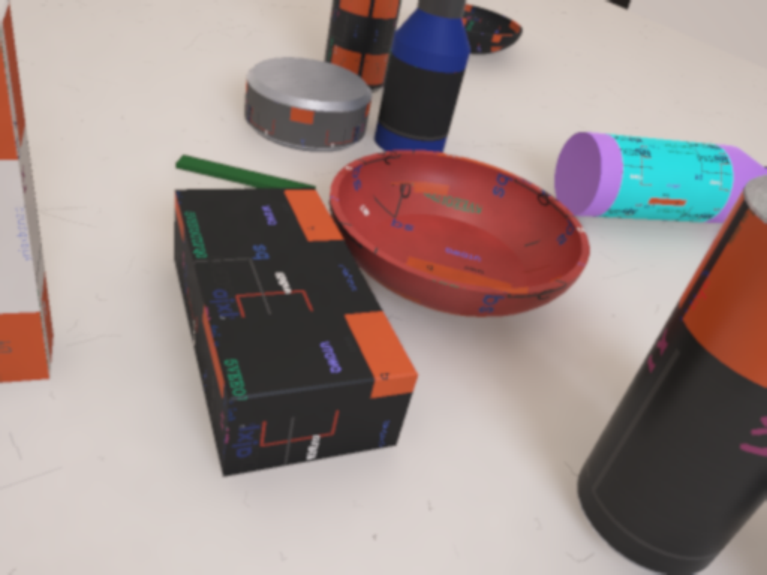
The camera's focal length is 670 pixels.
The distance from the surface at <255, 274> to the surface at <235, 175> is 14.7 cm.
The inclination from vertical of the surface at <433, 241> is 90 degrees.
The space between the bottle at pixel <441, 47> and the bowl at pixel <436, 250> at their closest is 5.9 cm.
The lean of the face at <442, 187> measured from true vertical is 38 degrees.
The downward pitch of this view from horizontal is 36 degrees.
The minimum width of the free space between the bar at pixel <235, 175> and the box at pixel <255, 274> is 5.5 cm.
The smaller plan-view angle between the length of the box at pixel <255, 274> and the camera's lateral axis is 69 degrees.
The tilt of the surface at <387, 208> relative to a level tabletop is 37 degrees.
